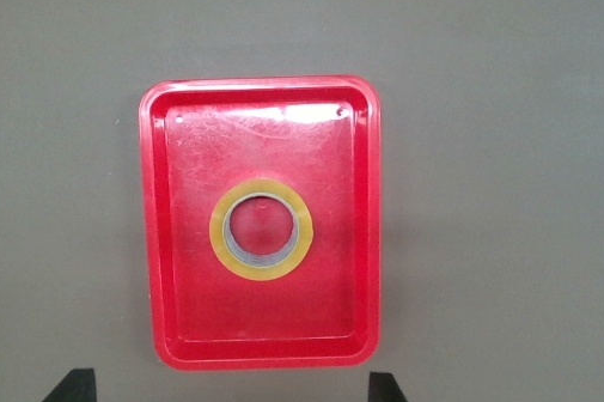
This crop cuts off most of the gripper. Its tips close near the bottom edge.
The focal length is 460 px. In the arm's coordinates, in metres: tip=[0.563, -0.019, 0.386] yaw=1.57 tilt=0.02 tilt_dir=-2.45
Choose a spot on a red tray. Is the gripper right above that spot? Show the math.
Red tray: at (260, 168)
Where the gripper would land: (258, 231)
Gap right in the picture ≈ 0.003 m
Gap up in the picture ≈ 0.075 m
Picture right, in the arm's axes = (cos(yaw), sin(yaw)) = (cos(1.57), sin(1.57)) = (0.001, 1.000)
Picture up, in the arm's axes = (-sin(yaw), cos(yaw)) = (-1.000, 0.001)
Move = gap right * picture right + gap up * picture up = 0.003 * (0.001, 1.000) + 0.075 * (-1.000, 0.001) = (-0.075, 0.003) m
Target = tip + move = (0.563, -0.019) + (-0.075, 0.003) = (0.488, -0.016) m
Distance to move = sqrt((-0.075)^2 + 0.003^2) = 0.075 m
Lined up (within 0.02 m)? 0.075 >= 0.02, so no
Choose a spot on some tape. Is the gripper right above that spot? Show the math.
Tape: at (249, 266)
Where the gripper would land: (258, 231)
Gap right in the picture ≈ -0.010 m
Gap up in the picture ≈ -0.032 m
Picture right, in the arm's axes = (cos(yaw), sin(yaw)) = (cos(1.57), sin(1.57)) = (0.001, 1.000)
Picture up, in the arm's axes = (-sin(yaw), cos(yaw)) = (-1.000, 0.001)
Move = gap right * picture right + gap up * picture up = -0.010 * (0.001, 1.000) + (-0.032) * (-1.000, 0.001) = (0.032, -0.010) m
Target = tip + move = (0.563, -0.019) + (0.032, -0.010) = (0.595, -0.029) m
Distance to move = sqrt(0.032^2 + (-0.010)^2) = 0.034 m
Lined up (within 0.02 m)? 0.034 >= 0.02, so no
